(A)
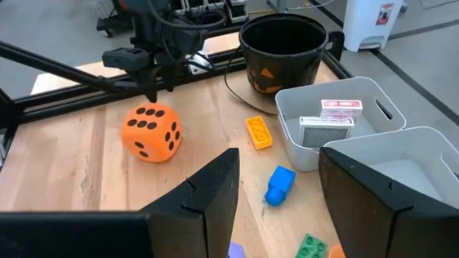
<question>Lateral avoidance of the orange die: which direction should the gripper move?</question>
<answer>Right.</answer>
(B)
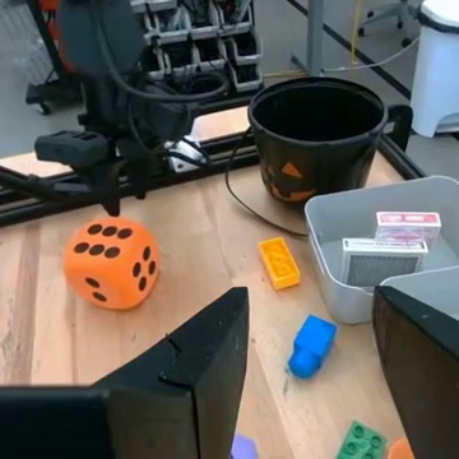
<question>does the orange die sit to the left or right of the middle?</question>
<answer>Left.</answer>
